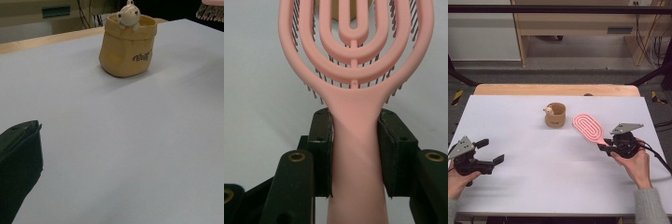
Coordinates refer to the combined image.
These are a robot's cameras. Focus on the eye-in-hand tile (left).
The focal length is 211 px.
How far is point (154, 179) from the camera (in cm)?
19.0
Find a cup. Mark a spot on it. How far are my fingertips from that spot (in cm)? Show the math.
Where the fingertips would meet: at (132, 130), depth ≈ 11.4 cm
Cup: at (129, 46), depth ≈ 29.6 cm
Forward = object depth - fingertip depth = 29.6 - 11.4 = 18.2 cm
Right of the fingertips ≈ 1.1 cm
Down from the fingertips ≈ -10.6 cm
Straight-line distance = √(forward² + right² + down²) = √(18.2² + 1.1² + (-10.6)²) = 21.1 cm
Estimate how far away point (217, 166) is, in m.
0.210
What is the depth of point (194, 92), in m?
0.318
